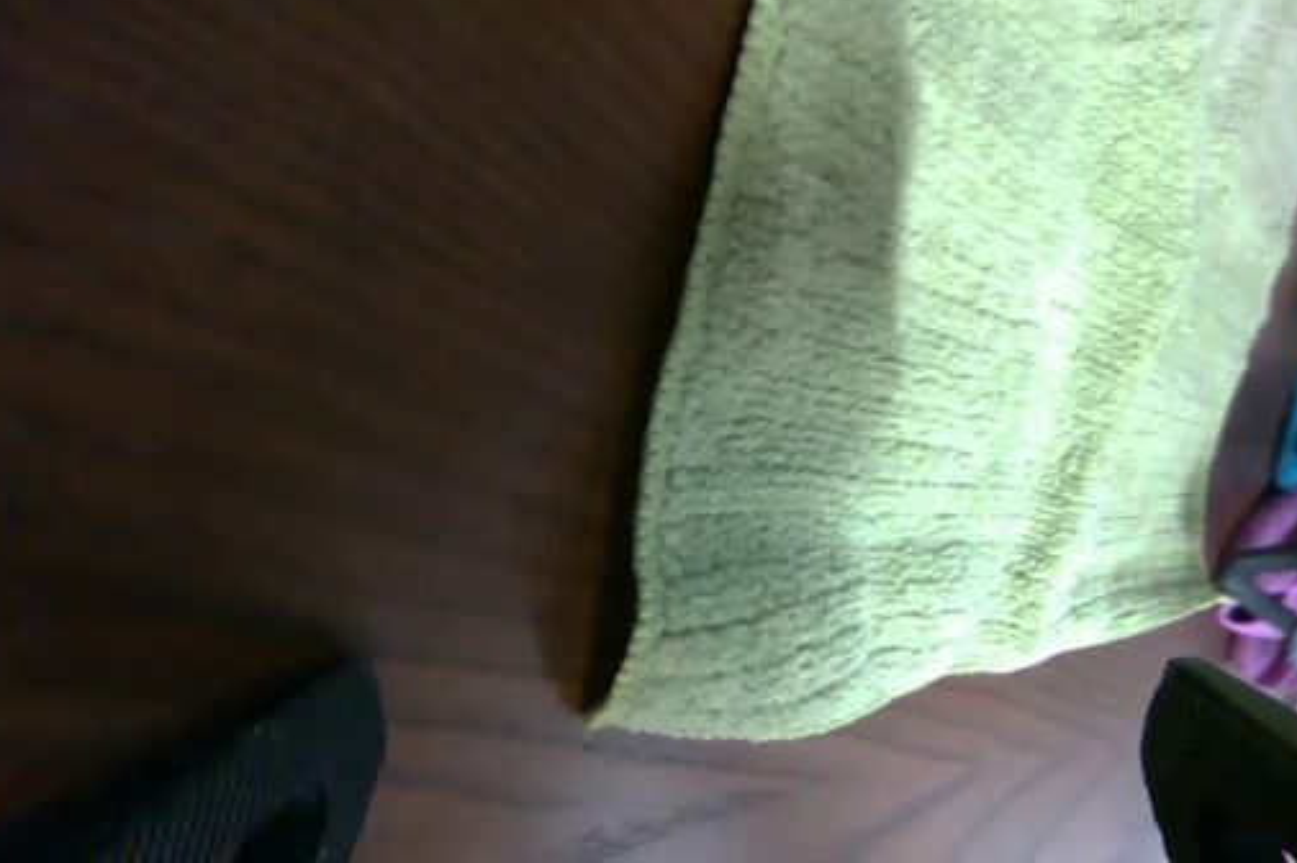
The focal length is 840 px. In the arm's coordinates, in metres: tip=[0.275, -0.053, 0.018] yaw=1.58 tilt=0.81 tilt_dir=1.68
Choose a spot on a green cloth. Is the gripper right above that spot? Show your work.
Green cloth: at (1031, 109)
Where the gripper would land: (576, 582)
Gap right in the image ≈ 0.107 m
Gap up in the image ≈ 0.059 m
Image right, in the arm's axes = (cos(yaw), sin(yaw)) = (cos(1.58), sin(1.58)) = (-0.009, 1.000)
Image up, in the arm's axes = (-sin(yaw), cos(yaw)) = (-1.000, -0.009)
Move = gap right · image right + gap up · image up = 0.107 · (-0.009, 1.000) + 0.059 · (-1.000, -0.009) = (-0.060, 0.106) m
Target = tip + move = (0.275, -0.053) + (-0.060, 0.106) = (0.215, 0.053) m
Distance to move = √((-0.060)² + 0.106²) = 0.122 m
Lined up (within 0.02 m)? 0.122 ≥ 0.02, so no
